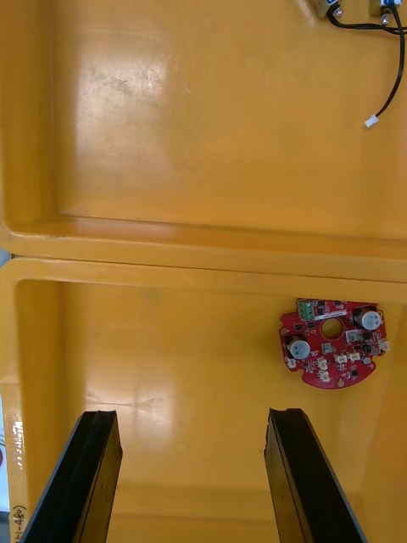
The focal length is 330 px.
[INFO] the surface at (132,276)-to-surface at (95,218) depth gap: 5.4cm
